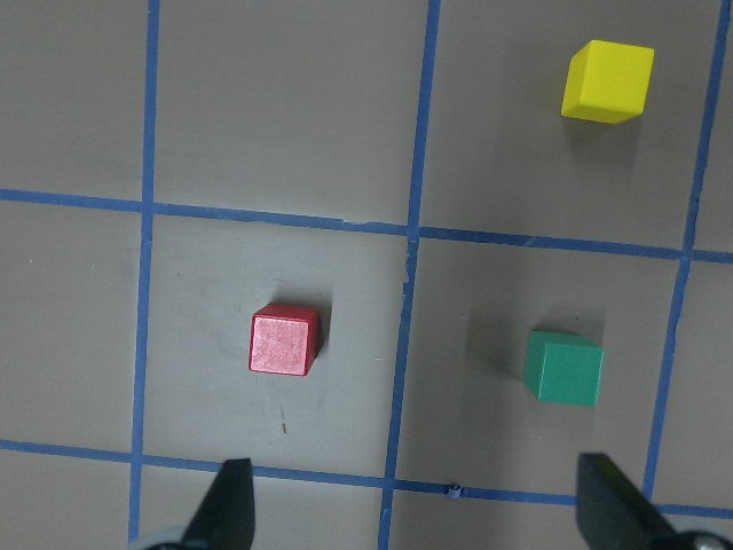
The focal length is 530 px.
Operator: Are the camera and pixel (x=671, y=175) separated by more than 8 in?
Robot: yes
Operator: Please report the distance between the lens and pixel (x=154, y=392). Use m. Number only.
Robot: 0.495
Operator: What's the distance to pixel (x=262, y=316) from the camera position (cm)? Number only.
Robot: 43.2
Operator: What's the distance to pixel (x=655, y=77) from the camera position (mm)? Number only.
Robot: 449
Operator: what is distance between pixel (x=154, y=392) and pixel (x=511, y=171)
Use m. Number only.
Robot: 0.382
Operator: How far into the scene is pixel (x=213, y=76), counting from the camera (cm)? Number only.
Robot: 45.9
